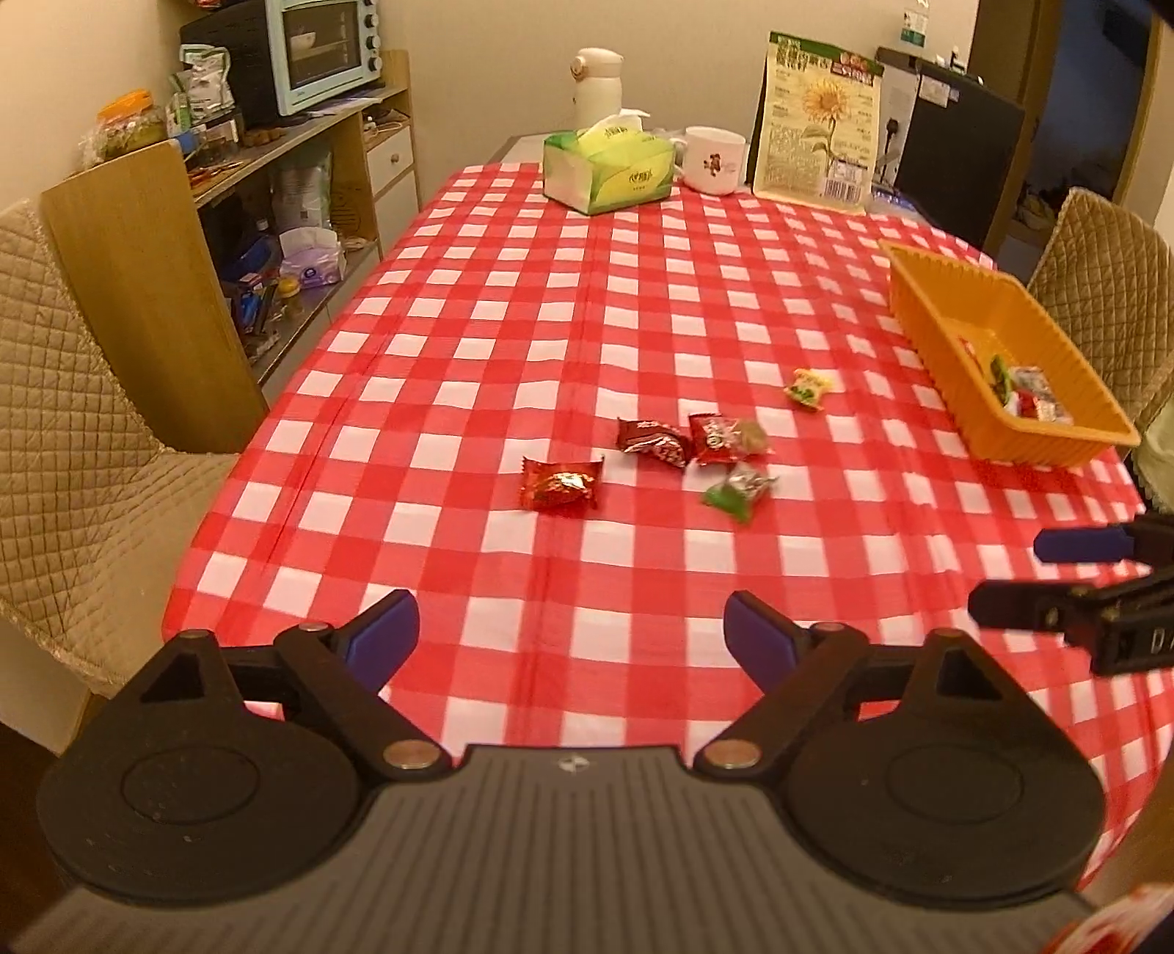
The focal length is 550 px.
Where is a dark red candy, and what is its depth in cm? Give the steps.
Position in the image: (651, 442)
Endpoints: (617, 430), (691, 453)
Size in pixels = sqrt((691 - 617)^2 + (453 - 430)^2) = 77 px
True size: about 4.8 cm
Distance = focal length * true size / size in pixels = 550 * 4.8 / 77 = 34.3 cm
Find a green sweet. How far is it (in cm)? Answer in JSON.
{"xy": [739, 490], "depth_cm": 30.7}
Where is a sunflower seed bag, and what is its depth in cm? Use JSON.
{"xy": [820, 122], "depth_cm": 62.5}
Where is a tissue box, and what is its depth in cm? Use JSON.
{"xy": [607, 171], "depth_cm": 56.2}
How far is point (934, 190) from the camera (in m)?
0.926
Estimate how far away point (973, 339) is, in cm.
47.5
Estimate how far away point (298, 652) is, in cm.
8.3
